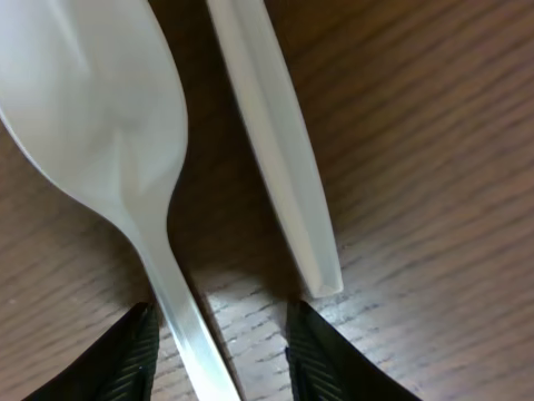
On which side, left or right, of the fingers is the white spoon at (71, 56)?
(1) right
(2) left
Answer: (2) left
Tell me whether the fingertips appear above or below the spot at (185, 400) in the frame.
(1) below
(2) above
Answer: (2) above
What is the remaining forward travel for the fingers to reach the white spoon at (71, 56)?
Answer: 0.6 centimeters
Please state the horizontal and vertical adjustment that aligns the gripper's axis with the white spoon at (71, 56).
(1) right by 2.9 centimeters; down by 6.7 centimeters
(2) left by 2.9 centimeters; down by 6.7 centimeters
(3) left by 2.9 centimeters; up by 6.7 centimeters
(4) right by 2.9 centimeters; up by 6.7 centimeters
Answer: (3) left by 2.9 centimeters; up by 6.7 centimeters
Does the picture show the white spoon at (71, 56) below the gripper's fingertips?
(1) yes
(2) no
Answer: (2) no
